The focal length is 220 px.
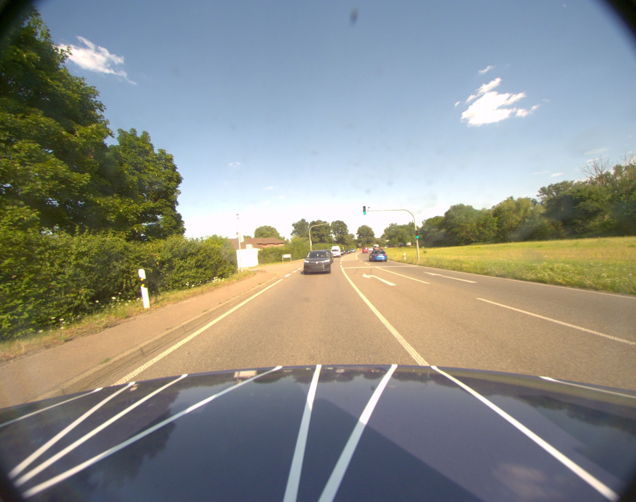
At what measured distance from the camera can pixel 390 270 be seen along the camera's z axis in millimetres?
16061

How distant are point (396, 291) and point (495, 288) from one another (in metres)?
3.64

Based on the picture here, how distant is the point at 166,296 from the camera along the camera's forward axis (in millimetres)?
8001

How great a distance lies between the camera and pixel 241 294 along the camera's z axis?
8365 millimetres

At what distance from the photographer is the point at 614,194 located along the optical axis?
41442 mm

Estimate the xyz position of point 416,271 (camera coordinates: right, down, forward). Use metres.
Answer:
(6.73, 1.23, 15.50)

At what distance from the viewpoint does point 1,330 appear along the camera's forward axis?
3.69 m

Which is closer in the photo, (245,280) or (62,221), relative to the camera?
(62,221)

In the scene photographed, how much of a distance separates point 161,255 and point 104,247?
246 cm

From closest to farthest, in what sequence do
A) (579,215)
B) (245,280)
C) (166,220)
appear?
(245,280) < (166,220) < (579,215)

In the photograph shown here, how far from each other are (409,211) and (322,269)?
12916 millimetres

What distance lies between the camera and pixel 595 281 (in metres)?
7.30

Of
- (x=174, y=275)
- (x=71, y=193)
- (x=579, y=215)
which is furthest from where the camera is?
(x=579, y=215)

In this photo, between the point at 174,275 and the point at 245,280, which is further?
the point at 245,280

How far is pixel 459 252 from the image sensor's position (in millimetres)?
25927

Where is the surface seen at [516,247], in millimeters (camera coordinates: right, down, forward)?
(19961, -583, 22651)

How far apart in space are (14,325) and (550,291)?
1361 cm

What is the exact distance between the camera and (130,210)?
832cm

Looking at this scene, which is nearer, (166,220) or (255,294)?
(255,294)

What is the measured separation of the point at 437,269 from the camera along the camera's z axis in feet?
54.0

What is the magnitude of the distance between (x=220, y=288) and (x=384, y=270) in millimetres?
11623

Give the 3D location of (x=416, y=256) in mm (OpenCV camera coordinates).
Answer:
(11688, 350, 26920)

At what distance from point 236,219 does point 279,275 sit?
5.71 m
